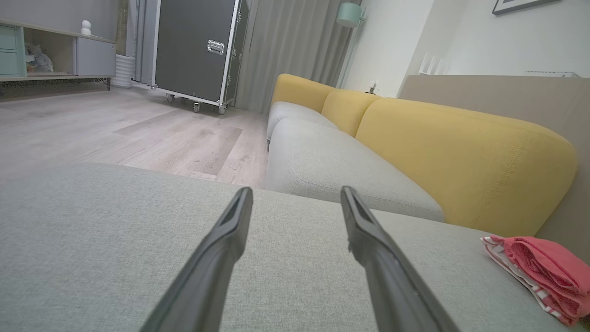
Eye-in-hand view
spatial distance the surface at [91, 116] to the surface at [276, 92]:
1.8 m
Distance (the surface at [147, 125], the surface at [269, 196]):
1.7 m
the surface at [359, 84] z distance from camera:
2.7 m
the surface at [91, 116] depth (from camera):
1.5 m
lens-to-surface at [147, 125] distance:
1.7 m
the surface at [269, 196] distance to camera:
0.4 m
